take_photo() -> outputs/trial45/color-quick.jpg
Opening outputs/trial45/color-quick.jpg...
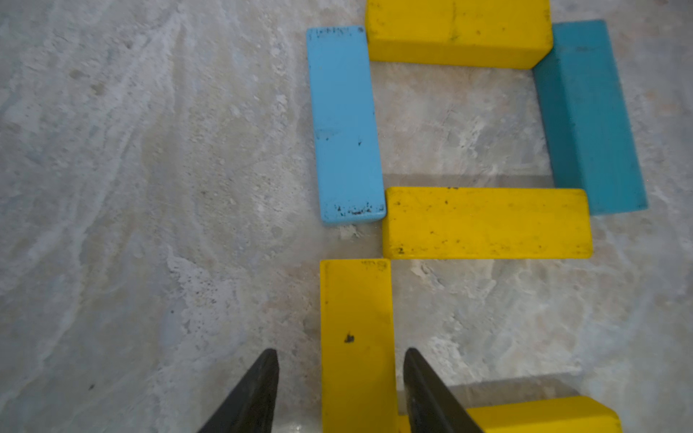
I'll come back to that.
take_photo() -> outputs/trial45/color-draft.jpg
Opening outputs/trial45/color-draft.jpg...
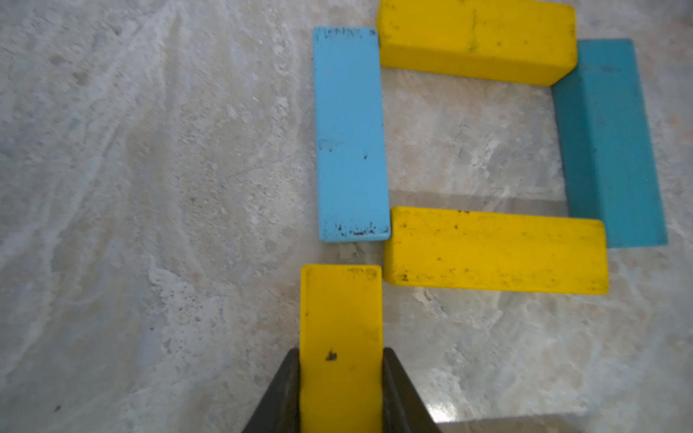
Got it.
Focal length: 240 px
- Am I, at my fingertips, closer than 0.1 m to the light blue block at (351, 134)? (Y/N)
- Y
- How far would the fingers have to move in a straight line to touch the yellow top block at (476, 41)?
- 0.138 m
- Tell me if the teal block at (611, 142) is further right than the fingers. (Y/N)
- Y
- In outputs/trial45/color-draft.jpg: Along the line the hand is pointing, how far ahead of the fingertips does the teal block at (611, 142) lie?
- 0.048 m
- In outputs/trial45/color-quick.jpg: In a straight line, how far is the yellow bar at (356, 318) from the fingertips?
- 0.015 m
